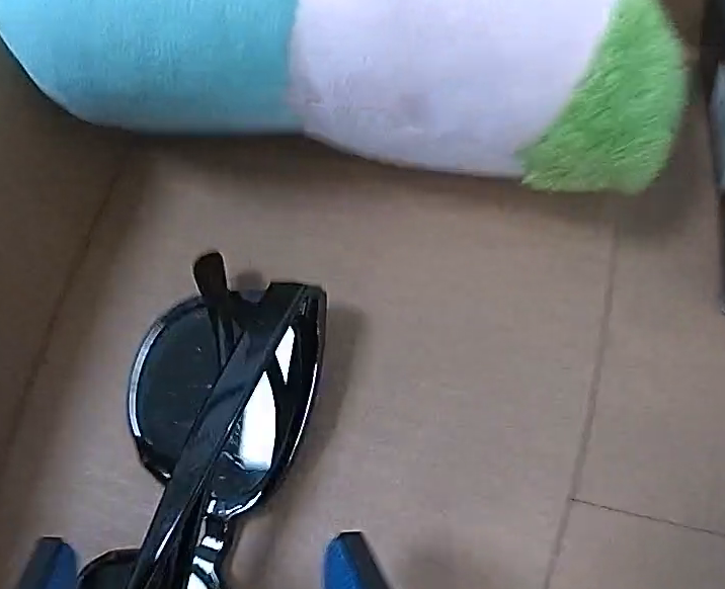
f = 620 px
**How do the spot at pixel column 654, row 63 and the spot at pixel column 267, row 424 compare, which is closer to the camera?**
spot at pixel column 654, row 63

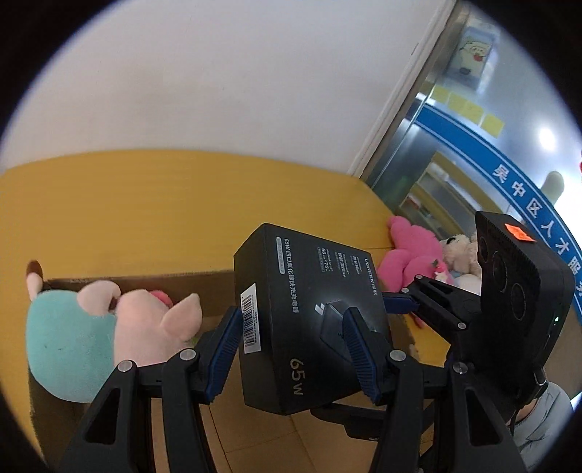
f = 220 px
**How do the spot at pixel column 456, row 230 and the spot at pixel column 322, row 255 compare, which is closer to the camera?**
spot at pixel column 322, row 255

